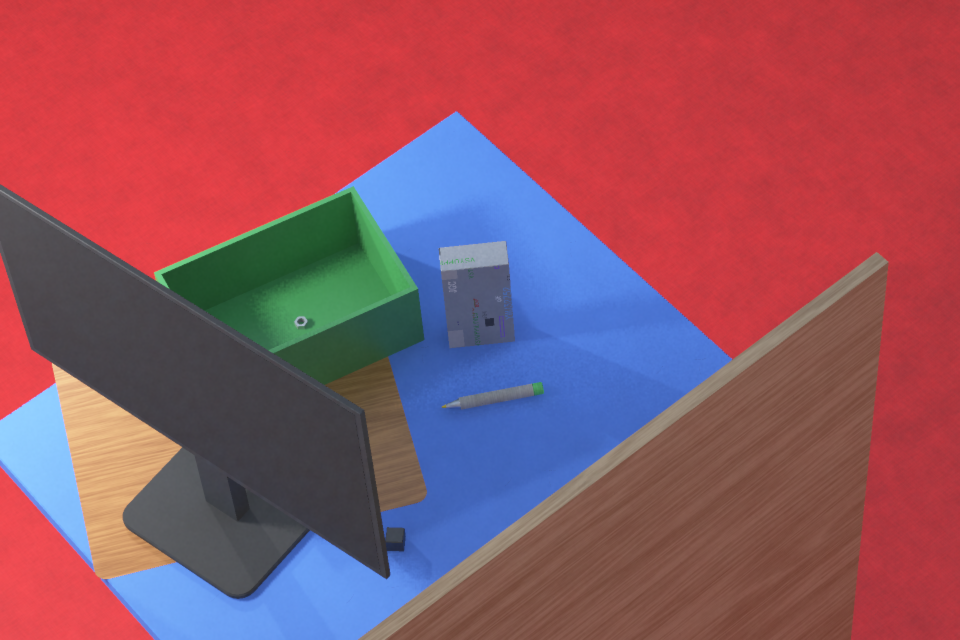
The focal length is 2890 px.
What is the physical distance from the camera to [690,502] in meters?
3.483

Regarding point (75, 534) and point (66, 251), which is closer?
point (66, 251)

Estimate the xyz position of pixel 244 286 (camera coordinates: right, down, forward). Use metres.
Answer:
(-0.326, -0.046, 4.010)

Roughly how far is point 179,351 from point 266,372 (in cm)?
17.1

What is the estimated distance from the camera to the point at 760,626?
3898 mm

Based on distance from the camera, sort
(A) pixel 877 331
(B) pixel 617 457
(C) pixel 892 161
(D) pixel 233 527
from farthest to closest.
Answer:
(C) pixel 892 161 → (D) pixel 233 527 → (A) pixel 877 331 → (B) pixel 617 457

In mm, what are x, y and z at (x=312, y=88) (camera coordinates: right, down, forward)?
(-306, -423, 5283)

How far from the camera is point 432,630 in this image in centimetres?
323.2

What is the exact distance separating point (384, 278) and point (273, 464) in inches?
20.60

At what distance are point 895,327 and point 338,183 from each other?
40.18 inches

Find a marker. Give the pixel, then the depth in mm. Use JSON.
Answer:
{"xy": [496, 396], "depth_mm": 3883}

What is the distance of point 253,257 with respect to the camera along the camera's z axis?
3.971 metres

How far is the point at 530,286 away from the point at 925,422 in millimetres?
1055

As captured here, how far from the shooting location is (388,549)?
3767mm

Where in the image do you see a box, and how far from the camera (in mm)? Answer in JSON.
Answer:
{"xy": [477, 294], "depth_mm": 3855}

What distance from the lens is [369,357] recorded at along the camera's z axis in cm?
393.0

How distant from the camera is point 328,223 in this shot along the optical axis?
3.994 m

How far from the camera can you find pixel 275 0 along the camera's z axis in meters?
5.413

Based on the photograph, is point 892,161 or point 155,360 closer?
point 155,360
